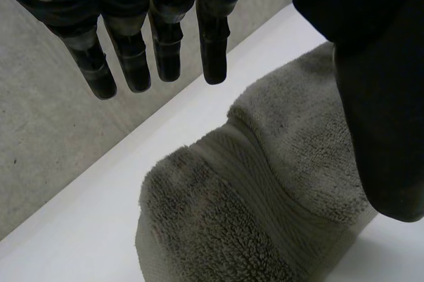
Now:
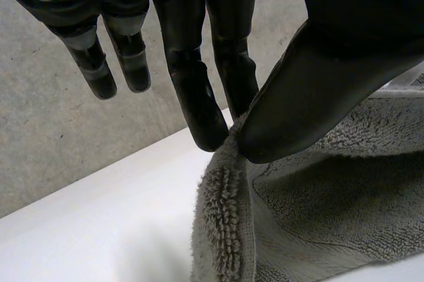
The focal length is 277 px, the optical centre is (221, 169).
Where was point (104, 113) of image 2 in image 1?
[53, 126]
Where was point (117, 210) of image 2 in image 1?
[79, 217]
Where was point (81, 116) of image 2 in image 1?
[29, 135]
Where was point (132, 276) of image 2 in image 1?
[88, 276]
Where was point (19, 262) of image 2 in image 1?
out of view
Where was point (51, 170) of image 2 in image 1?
[15, 199]
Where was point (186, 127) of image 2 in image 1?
[147, 117]
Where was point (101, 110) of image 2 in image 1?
[49, 124]
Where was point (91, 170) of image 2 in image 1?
[59, 188]
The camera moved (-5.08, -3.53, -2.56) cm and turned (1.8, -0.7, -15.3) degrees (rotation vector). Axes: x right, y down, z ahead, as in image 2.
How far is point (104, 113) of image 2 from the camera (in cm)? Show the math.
Match in image 1: (53, 126)
Lens distortion: small
Corrected for the turn = (53, 126) rotated by (-1.8, 0.7, 15.3) degrees = (75, 93)
Disparity in x = 75 - 104 = -29 px
Pixels from centre = 75 - 221 = -146 px
Depth = (focal length * move right - pixels from centre * move ahead) / disparity = (277 * (-5.08) - (-146) * (-2.56)) / (-29) = (-1407.16 - 373.76) / (-29) = -1780.92 / (-29) = 61.4 cm
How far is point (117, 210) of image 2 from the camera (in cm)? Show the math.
Match in image 1: (79, 217)
Lens distortion: small
Corrected for the turn = (79, 217) rotated by (-1.8, 0.7, 15.3) degrees = (74, 187)
Disparity in x = 74 - 117 = -43 px
Pixels from centre = 74 - 221 = -147 px
Depth = (focal length * move right - pixels from centre * move ahead) / disparity = (277 * (-5.08) - (-147) * (-2.56)) / (-43) = (-1407.16 - 376.32) / (-43) = -1783.48 / (-43) = 41.5 cm
